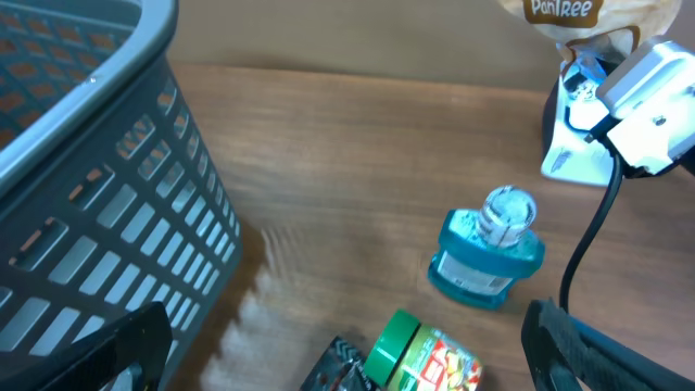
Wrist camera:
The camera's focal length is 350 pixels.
(1) If the mouthwash bottle at 491,253 were shoved to the left across the picture, would it head toward the middle or the edge?
Solution: The middle
(2) If a tool sits on the right side of the mouthwash bottle at 491,253 in the camera's view and pushes it sideways, will the mouthwash bottle at 491,253 move away from the gripper?
Solution: No
